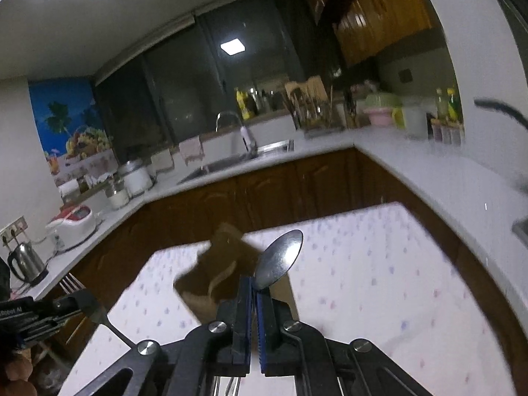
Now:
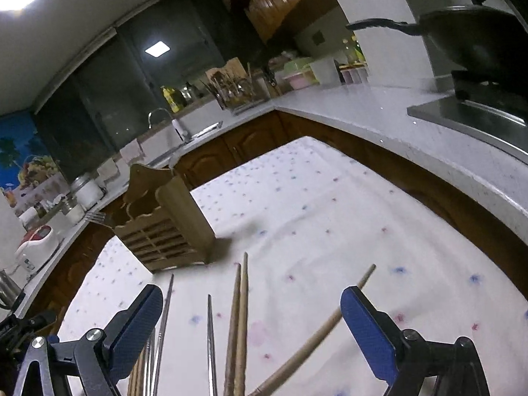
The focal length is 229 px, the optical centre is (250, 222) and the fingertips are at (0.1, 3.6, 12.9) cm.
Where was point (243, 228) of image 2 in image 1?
[333, 325]
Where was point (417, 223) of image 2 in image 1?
[493, 376]
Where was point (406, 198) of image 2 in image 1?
[492, 344]
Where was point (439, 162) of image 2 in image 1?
out of view
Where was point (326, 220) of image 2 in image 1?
[423, 349]
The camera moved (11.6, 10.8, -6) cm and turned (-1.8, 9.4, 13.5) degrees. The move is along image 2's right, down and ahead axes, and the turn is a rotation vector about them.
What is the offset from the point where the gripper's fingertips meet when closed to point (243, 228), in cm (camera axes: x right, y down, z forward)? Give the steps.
In image 1: (333, 325)
Lens distortion: too large to triangulate
Depth ≈ 37.8 cm
Right of the camera = (x − centre x) × depth / focal length = (243 − 250) × 37.8 / 229 = -1.2 cm
Down from the camera = (y − centre y) × depth / focal length = (228 − 222) × 37.8 / 229 = 1.0 cm
From the fingertips = (right, down, depth) − fingertips = (-1.2, 1.0, 37.8) − (0.1, 3.6, 12.9) = (-1.3, -2.6, 24.9) cm
Is that point where the fingertips would close? no
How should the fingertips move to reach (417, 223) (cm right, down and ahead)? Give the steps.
In image 1: (493, 376)
Lens distortion: too large to triangulate
Depth ≈ 20.9 cm
Right of the camera ≈ 19.0 cm
Down from the camera ≈ 0.1 cm
From the fingertips = (right, down, depth) − fingertips = (19.0, 0.1, 20.9) − (0.1, 3.6, 12.9) = (18.9, -3.5, 8.0) cm
Is that point where the fingertips would close? no
